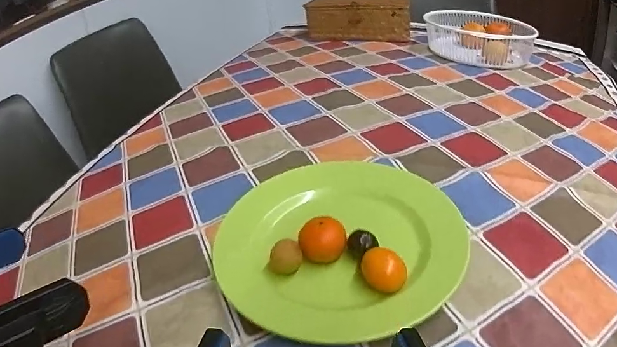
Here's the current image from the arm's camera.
If the tan round fruit at (285, 256) were shoved straight away from the small orange at (384, 271), which way would it slide in the camera's view, right or left?
=> left
Which word wrongly describes where the small orange at (384, 271) is relative to the tan round fruit at (285, 256), right or left?
=> left
Which would you need a smaller bag to carry, the lime-green plate at (321, 305) or the small orange at (384, 271)?
=> the small orange
Does the lime-green plate at (321, 305) need a bigger clear spot on the shelf than the small orange at (384, 271) before the robot sets it down?
=> yes
